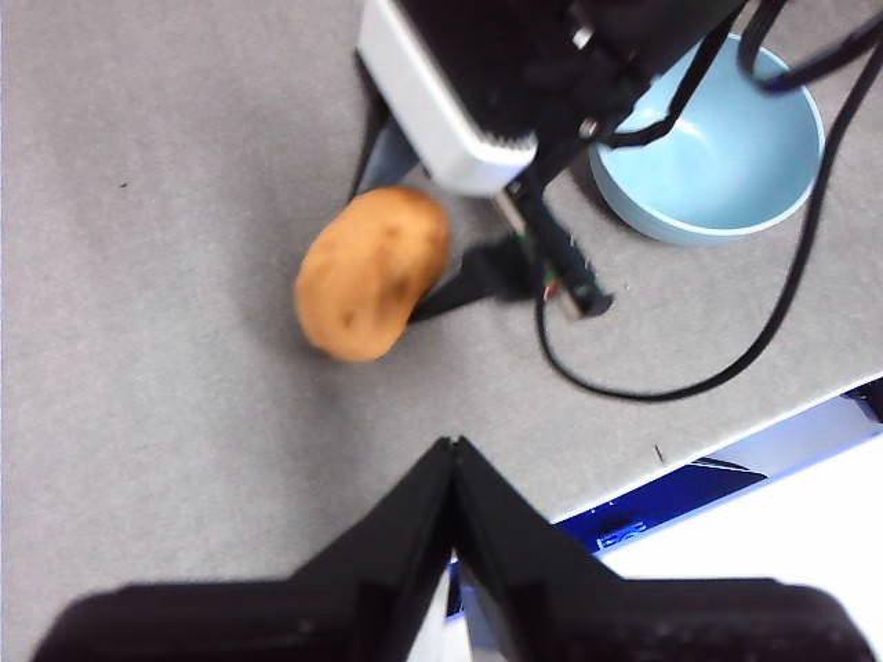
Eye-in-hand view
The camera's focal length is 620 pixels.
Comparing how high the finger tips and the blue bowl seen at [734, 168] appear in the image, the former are lower.
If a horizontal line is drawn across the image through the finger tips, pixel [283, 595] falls below it.
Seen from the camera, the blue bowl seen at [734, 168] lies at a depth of 364mm.
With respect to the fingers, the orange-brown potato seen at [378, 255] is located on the left.
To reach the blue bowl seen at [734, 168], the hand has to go right.
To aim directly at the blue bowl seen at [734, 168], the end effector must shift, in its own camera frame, up.
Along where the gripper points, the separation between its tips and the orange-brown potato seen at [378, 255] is 172mm.
